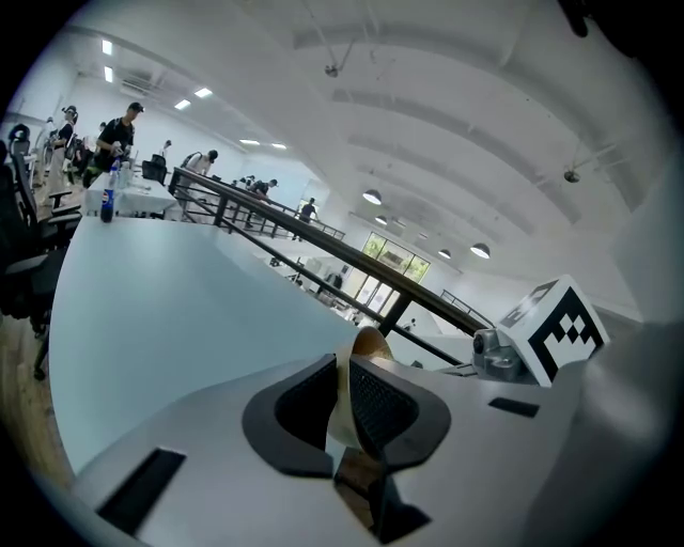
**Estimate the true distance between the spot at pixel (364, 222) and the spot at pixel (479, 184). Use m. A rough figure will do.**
4.14 metres

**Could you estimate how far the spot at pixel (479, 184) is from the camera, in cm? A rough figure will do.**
267 centimetres

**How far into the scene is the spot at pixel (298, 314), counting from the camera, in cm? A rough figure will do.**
56 centimetres

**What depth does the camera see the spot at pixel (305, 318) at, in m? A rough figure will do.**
0.55 metres

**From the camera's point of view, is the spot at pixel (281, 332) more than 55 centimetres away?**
no

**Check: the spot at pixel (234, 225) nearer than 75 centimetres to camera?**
no

